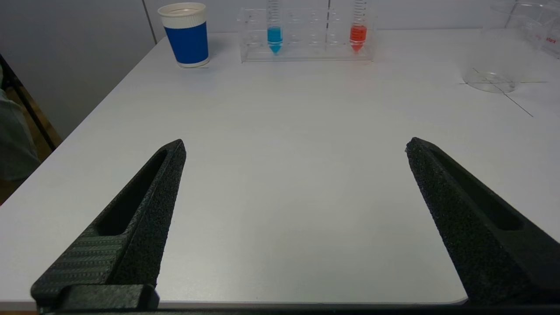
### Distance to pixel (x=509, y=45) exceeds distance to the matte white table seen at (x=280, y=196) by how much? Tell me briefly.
4.1 in more distance.

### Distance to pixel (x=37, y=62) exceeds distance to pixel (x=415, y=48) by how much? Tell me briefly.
8.5 in more distance.

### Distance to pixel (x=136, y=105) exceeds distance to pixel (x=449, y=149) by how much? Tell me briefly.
3.5 in more distance.

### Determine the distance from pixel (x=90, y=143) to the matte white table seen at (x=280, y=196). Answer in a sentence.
My estimate is 9.9 in.

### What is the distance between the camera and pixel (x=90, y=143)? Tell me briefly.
Around 13.7 in.

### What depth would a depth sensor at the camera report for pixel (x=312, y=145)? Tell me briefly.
Maybe 13.1 in.

